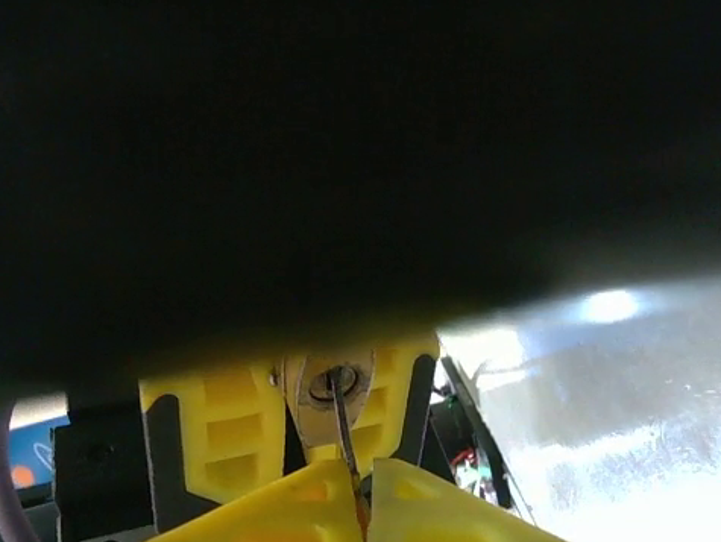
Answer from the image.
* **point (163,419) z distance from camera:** 11 cm
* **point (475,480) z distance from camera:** 54 cm
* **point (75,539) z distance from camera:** 14 cm
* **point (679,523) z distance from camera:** 15 cm
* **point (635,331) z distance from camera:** 14 cm
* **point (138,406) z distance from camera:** 16 cm
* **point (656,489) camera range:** 16 cm
